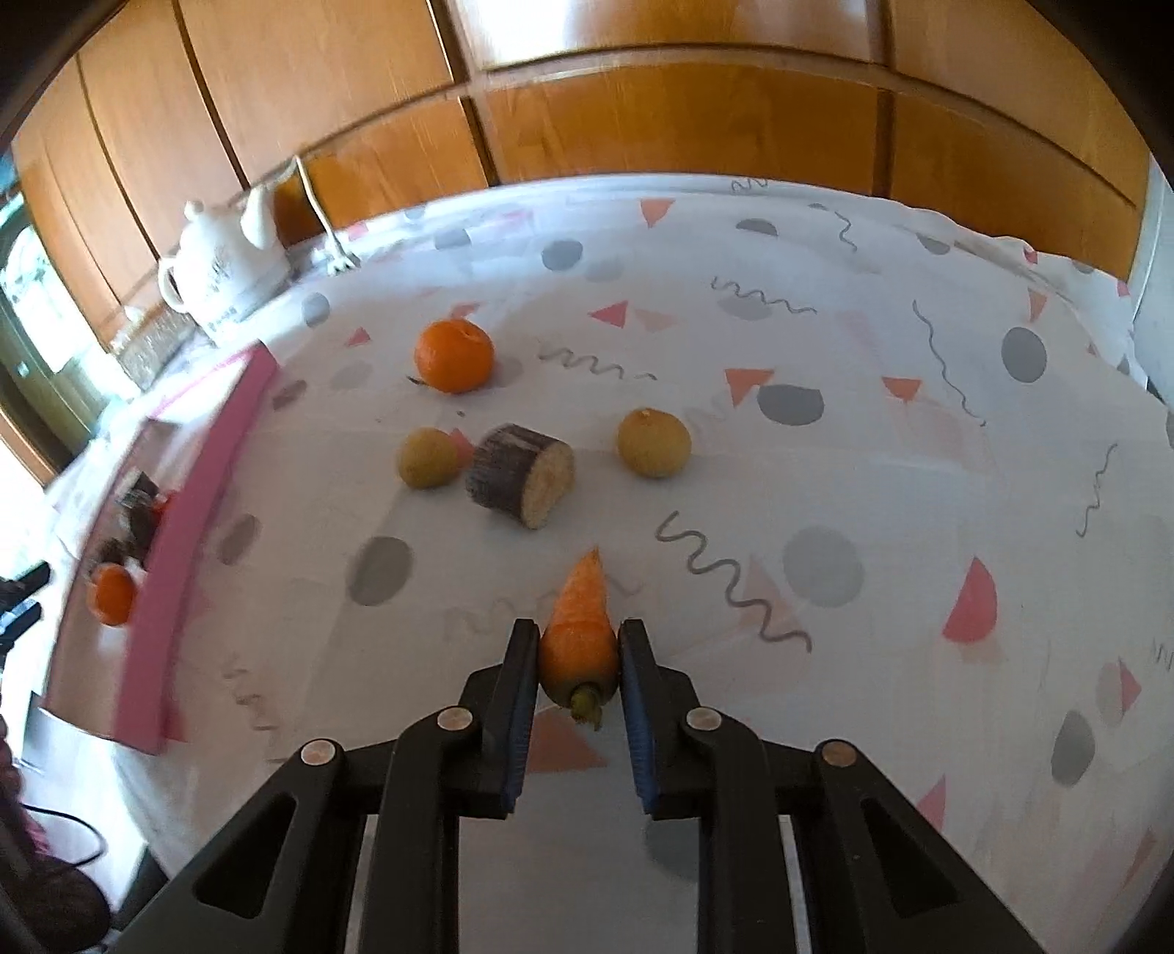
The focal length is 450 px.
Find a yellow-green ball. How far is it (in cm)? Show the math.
Location: (654, 442)
Opposite edges: (617, 432), (689, 456)
Span in pixels = sqrt((689 - 617)^2 + (456 - 432)^2) = 76 px
Real span ≈ 2.7 cm
Distance = focal length * real span / span in pixels = 450 * 2.7 / 76 = 16.0 cm
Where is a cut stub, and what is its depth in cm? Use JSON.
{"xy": [523, 472], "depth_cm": 14.5}
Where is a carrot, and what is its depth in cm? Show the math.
Location: (577, 647)
Opposite edges: (541, 638), (615, 638)
Span in pixels = 615 - 541 = 74 px
Real span ≈ 1.8 cm
Distance = focal length * real span / span in pixels = 450 * 1.8 / 74 = 10.9 cm
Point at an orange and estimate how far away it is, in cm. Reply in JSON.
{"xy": [454, 352], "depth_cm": 19.8}
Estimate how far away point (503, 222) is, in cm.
28.5
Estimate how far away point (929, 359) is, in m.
0.178
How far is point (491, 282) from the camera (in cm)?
28.6
